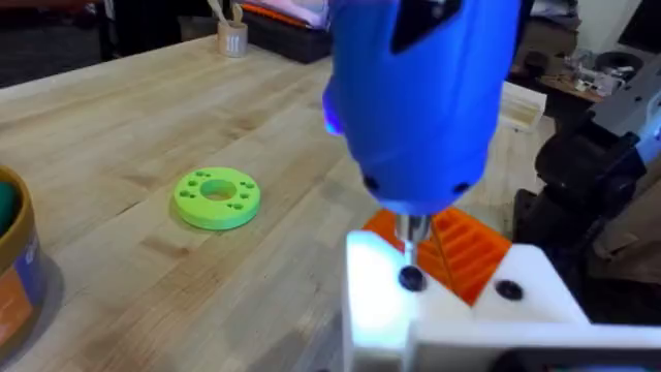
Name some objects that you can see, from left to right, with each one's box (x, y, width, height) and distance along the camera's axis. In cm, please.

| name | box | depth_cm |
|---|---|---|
| yellow jar | [0, 166, 45, 195] | 24.5 |
| green disc with holes | [174, 167, 86, 63] | 42.2 |
| black storage box | [243, 11, 89, 53] | 82.4 |

